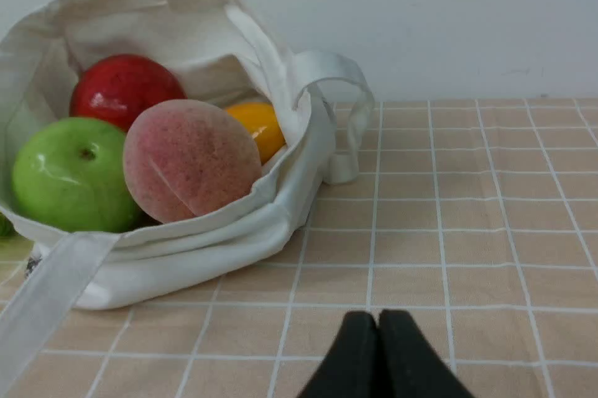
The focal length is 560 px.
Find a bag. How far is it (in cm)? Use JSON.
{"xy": [168, 17], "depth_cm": 41.9}
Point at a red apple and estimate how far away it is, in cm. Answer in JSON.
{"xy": [127, 83], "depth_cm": 39.5}
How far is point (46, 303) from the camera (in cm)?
26.6
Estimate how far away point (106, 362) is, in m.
0.327
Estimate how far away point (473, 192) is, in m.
0.457
